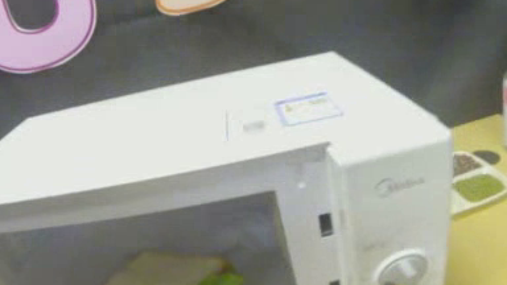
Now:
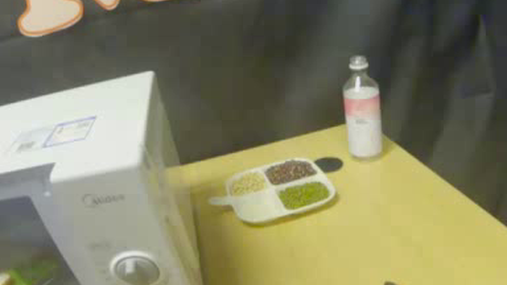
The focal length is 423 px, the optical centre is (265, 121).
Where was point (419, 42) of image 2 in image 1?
out of view
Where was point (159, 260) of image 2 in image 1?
[430, 257]
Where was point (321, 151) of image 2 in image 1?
[473, 143]
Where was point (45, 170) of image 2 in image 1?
[312, 153]
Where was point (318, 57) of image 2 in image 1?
[464, 48]
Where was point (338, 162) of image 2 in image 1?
[494, 155]
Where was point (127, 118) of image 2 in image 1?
[368, 93]
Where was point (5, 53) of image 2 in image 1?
[130, 36]
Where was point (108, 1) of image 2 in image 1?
out of view
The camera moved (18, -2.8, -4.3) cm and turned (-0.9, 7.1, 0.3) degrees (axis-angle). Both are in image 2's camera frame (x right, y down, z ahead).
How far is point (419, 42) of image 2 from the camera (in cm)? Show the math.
Same point in image 1: out of view, so can't triangulate
Depth by eye ≈ 82.2 cm
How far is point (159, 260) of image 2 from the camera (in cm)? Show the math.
Same point in image 1: (430, 257)
Lens distortion: too large to triangulate
Depth by eye ≈ 34.2 cm
